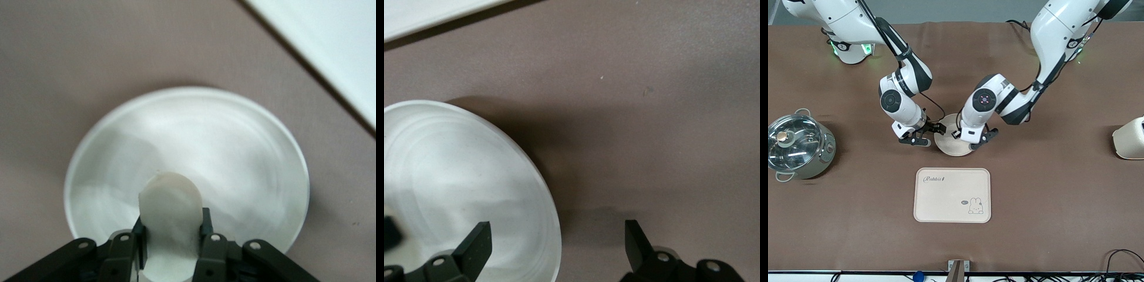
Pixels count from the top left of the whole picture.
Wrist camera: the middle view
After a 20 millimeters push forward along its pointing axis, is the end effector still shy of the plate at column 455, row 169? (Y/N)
Y

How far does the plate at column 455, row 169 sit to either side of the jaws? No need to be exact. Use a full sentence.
The lateral move that lines the hand up with the plate at column 455, row 169 is 9 centimeters to the left.

